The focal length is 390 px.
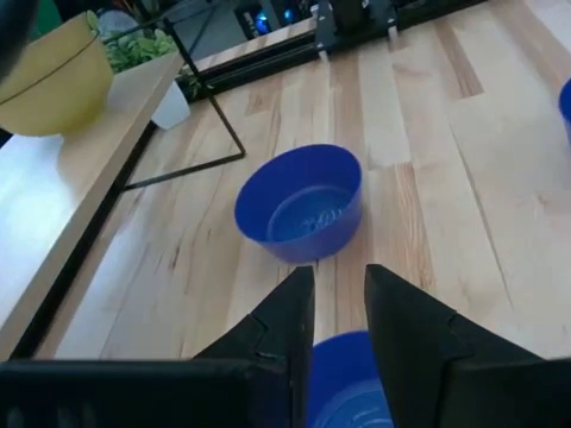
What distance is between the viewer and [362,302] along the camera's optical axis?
29.6 centimetres

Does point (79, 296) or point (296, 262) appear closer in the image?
point (296, 262)

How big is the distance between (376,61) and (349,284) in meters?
0.368

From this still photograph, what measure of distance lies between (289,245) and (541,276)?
18.7 cm

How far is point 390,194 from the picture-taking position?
14.18 inches

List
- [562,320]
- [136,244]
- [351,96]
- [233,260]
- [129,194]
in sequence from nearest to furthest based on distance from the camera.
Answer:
[562,320], [233,260], [136,244], [351,96], [129,194]

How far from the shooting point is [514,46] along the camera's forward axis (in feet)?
1.438

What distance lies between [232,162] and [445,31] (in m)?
0.348

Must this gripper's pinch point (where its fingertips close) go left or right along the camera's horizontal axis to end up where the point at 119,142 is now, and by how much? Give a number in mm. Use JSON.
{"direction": "left", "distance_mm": 144}

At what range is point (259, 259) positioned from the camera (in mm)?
372

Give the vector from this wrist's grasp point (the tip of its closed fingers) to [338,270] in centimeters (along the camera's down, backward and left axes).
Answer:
(2.8, -21.7, -2.9)

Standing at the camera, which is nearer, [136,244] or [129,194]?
[136,244]

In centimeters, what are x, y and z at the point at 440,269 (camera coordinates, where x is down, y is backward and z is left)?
(4.2, -28.7, -11.9)

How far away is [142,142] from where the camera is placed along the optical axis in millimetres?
658

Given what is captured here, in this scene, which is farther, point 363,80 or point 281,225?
point 363,80

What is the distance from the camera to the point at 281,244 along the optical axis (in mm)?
325

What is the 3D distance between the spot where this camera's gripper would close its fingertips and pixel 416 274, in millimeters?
205

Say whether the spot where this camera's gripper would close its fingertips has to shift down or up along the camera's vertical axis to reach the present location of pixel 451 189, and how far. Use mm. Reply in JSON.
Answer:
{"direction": "up", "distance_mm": 42}

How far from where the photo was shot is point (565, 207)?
0.277 meters

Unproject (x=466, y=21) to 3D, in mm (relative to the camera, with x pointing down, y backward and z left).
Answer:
(-267, -520, -253)

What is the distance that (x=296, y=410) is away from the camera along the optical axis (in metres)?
0.069

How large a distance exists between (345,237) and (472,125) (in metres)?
0.180

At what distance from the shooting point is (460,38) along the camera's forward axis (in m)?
0.496

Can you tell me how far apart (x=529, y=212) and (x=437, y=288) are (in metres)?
0.097

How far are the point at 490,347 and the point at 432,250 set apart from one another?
25.6 cm

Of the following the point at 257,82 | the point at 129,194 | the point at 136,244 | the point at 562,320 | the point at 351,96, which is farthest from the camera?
the point at 257,82

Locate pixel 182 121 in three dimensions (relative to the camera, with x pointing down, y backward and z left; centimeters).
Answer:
(-15.6, -66.3, 17.3)
